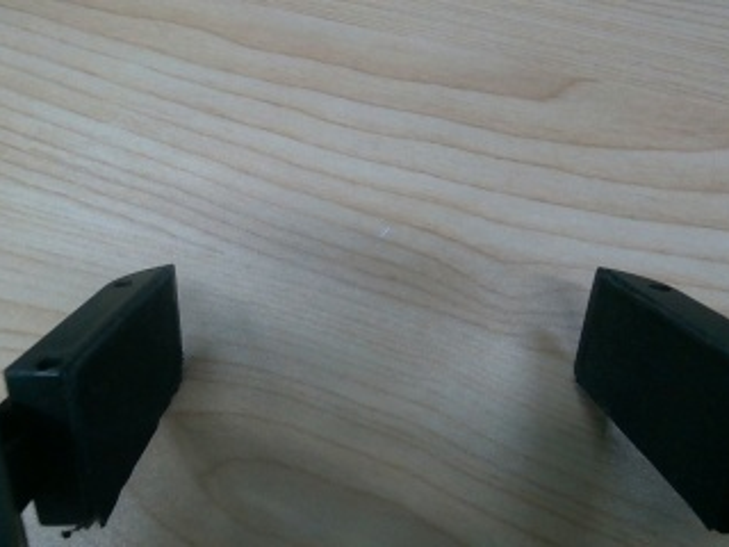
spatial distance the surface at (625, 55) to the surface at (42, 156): 7 in.
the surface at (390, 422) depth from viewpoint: 4 in.
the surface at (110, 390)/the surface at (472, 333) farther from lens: The surface at (472, 333).
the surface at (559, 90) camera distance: 6 in.
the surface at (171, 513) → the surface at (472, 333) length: 3 in.
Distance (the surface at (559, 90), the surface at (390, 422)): 4 in.
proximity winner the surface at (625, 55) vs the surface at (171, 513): The surface at (171, 513).
